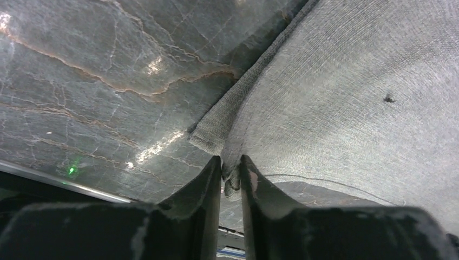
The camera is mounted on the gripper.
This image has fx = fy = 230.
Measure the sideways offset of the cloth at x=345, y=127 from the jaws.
right 8.2 centimetres

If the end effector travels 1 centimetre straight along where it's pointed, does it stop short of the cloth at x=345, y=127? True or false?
true

